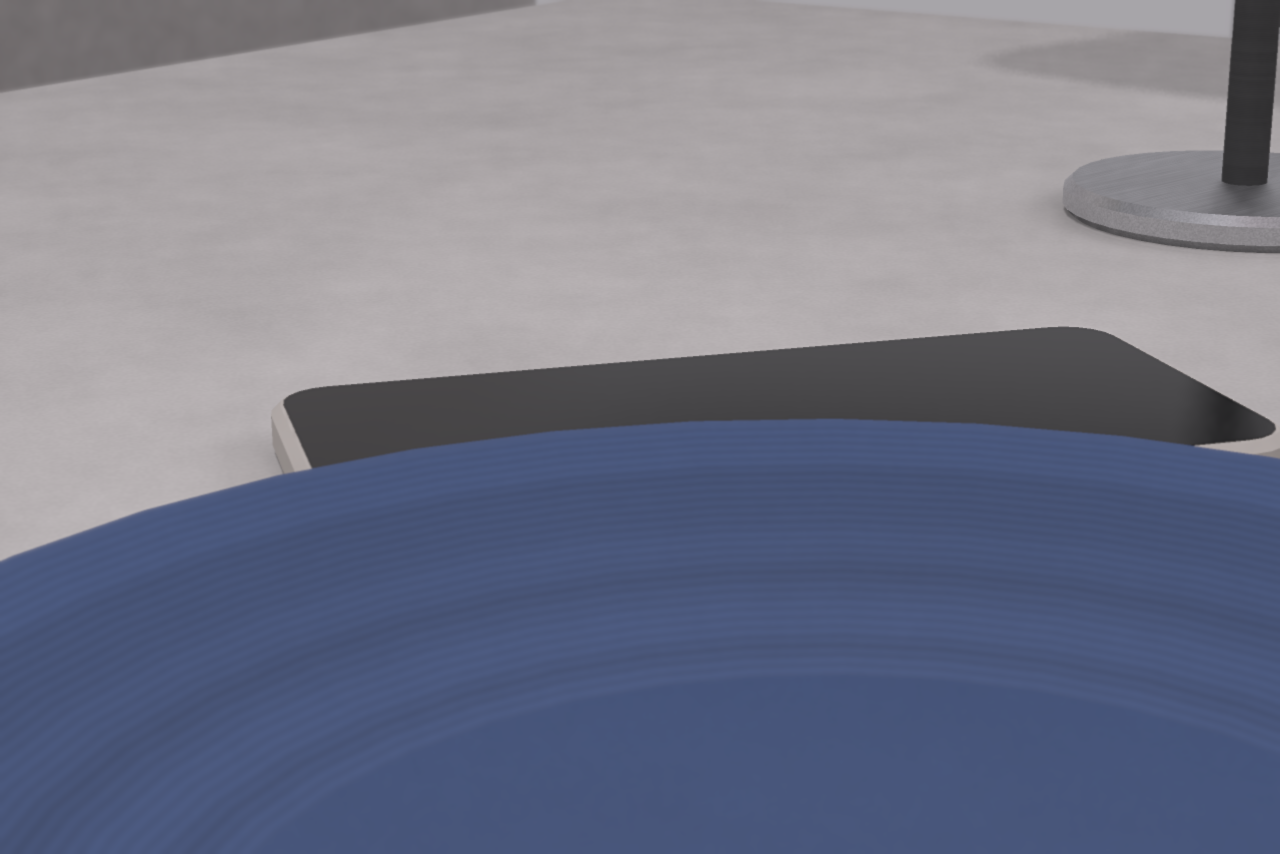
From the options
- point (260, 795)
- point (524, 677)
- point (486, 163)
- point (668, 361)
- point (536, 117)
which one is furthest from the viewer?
point (536, 117)

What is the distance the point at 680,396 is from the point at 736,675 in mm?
101

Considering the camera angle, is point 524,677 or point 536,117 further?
point 536,117

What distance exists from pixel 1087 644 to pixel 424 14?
4.972m

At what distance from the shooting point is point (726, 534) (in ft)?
0.934

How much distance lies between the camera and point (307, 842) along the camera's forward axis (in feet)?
0.742

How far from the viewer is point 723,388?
36.3 centimetres

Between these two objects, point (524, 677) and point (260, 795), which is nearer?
point (260, 795)

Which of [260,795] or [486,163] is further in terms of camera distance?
[486,163]

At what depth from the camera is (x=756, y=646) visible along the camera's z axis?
269 millimetres

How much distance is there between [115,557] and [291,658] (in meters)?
0.025

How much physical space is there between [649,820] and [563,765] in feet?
0.052

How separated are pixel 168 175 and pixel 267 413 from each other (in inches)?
8.54

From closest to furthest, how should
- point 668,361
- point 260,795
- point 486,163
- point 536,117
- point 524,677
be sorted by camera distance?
point 260,795, point 524,677, point 668,361, point 486,163, point 536,117

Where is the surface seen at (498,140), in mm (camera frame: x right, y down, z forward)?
(-39, -80, 624)

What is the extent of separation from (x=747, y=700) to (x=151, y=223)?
305 mm

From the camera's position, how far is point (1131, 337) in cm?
42.3

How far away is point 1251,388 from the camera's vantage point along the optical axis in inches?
15.38

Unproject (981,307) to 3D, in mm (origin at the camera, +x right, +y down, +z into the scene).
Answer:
(68, -24, 445)

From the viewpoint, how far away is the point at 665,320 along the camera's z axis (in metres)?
0.437

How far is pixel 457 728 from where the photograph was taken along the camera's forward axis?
25.1cm

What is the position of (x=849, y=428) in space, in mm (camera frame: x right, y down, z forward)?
(28, 0, 301)

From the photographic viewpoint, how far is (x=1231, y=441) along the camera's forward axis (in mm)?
336
